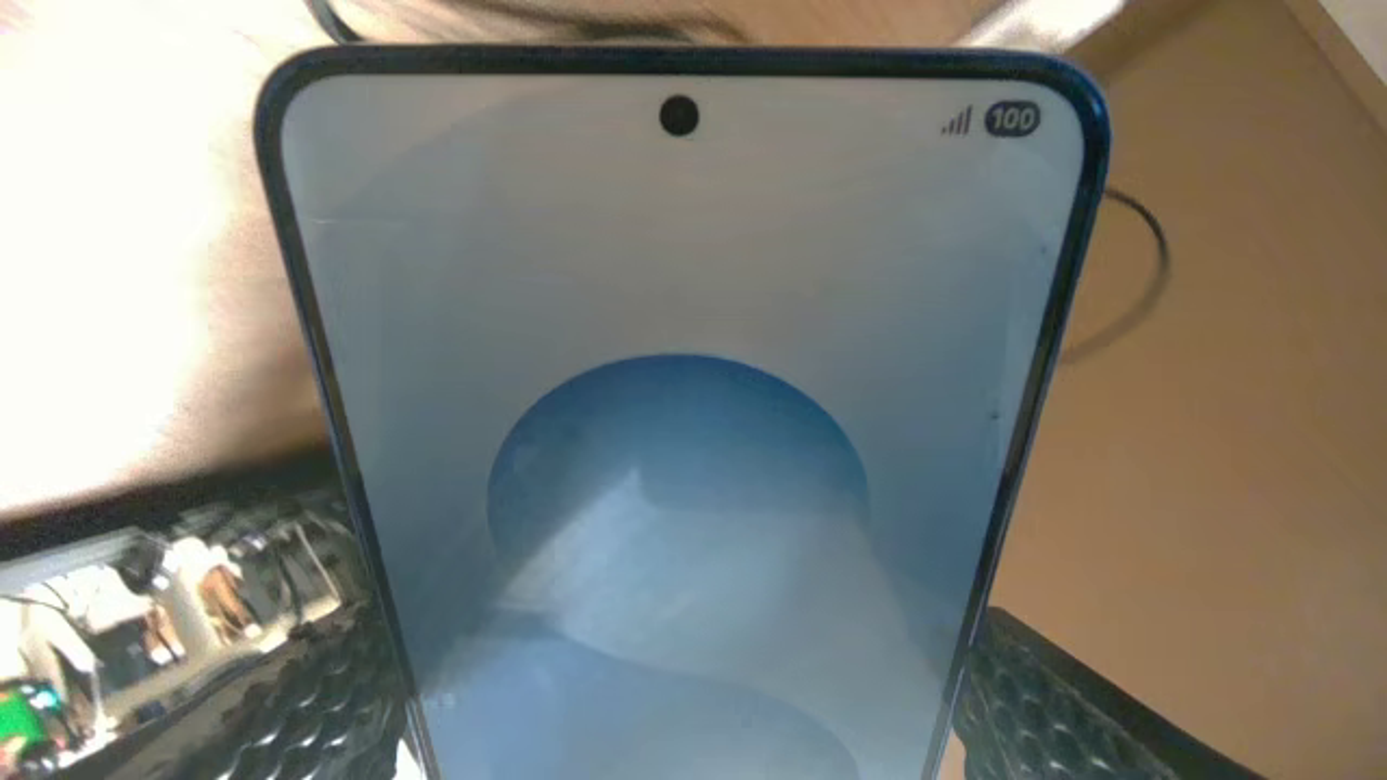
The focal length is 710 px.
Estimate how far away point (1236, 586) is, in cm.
70.4
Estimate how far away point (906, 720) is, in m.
0.09
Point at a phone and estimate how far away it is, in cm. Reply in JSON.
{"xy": [685, 269], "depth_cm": 6.4}
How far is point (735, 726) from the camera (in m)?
0.09
